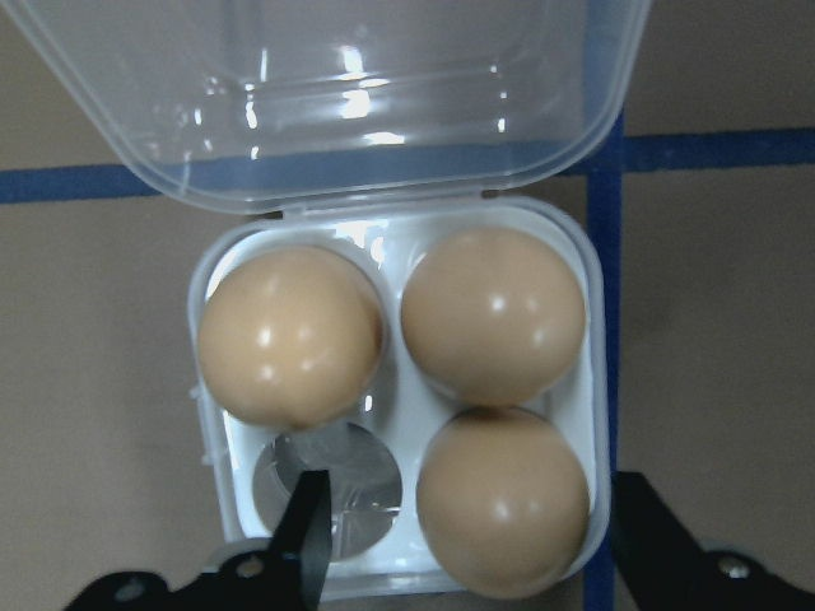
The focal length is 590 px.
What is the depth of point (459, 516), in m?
0.132
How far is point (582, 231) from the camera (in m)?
0.171
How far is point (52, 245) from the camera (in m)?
0.181
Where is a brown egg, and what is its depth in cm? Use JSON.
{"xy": [502, 493], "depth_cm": 13.1}
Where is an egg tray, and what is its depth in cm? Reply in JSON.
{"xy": [383, 238], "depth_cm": 15.1}
